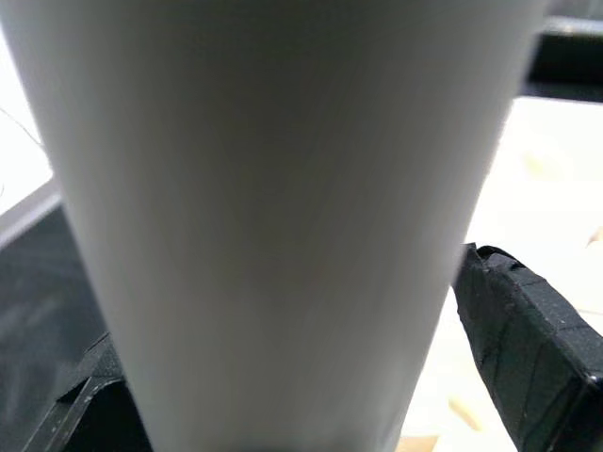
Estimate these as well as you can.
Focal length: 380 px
Operator: Depth ordering question: the surface at (x=41, y=294) in front of the surface at (x=105, y=392) relative to the camera? (Y/N)
Robot: N
Operator: Estimate how far from the lens the surface at (x=258, y=171) is. Report lengths in centimeters.
Robot: I'd estimate 4.4 centimeters.
Operator: camera to the surface at (x=33, y=212) distance pls
Report lengths in centimeters.
Robot: It's 26.0 centimeters away.
Operator: Report the depth value at the surface at (x=560, y=417). Report lengths in centimeters.
Robot: 6.1 centimeters from the camera.
Operator: Say the depth of the surface at (x=23, y=282). Report lengths in centimeters.
Robot: I'd estimate 20.9 centimeters.
Operator: What is the depth value of the surface at (x=73, y=60)? Report lengths in centimeters.
Robot: That's 4.4 centimeters.
Operator: Straight-line distance, the surface at (x=23, y=282) to the surface at (x=73, y=60)? Report lengths in centimeters.
Robot: I'd say 21.7 centimeters.
